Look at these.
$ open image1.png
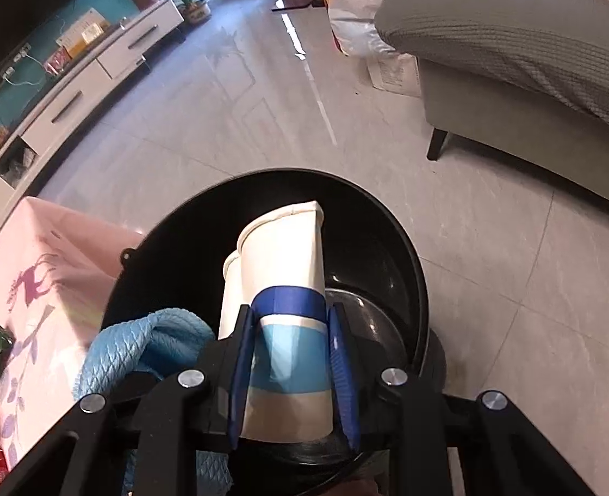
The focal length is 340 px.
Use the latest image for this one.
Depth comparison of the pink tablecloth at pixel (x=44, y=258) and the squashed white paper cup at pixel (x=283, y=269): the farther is the pink tablecloth.
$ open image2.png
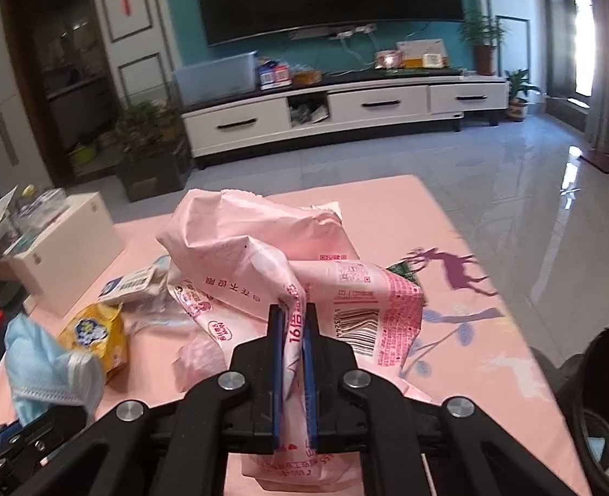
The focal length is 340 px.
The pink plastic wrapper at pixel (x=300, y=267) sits 12cm from the camera.
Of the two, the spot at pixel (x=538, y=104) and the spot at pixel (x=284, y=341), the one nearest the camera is the spot at pixel (x=284, y=341).
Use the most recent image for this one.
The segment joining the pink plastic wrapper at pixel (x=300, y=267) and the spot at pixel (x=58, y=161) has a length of 323cm.
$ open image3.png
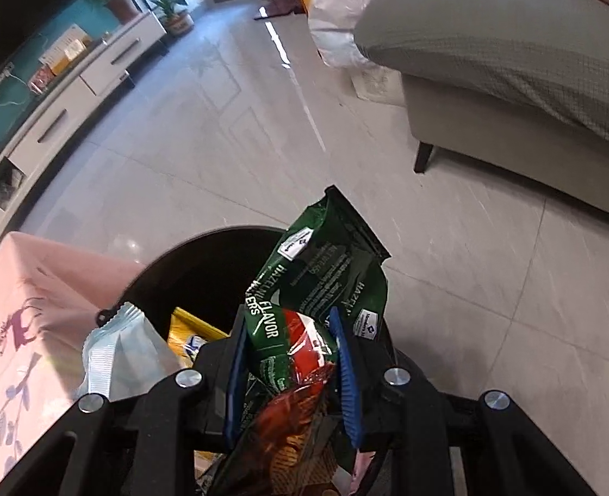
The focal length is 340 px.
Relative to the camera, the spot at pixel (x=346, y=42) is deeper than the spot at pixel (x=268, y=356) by 60cm.
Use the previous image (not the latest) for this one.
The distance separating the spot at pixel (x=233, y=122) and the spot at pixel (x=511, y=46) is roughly 209cm.
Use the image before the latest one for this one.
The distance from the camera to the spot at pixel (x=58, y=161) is 235cm.
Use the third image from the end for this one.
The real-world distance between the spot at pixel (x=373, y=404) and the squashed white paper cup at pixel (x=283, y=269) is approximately 6cm.
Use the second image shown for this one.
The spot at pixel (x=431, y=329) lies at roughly 33cm from the camera.
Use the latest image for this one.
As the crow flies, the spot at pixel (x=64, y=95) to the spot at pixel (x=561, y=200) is 215cm.
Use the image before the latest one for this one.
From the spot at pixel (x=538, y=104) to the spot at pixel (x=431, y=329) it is 272cm.
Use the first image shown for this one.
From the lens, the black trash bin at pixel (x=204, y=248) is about 27cm away.
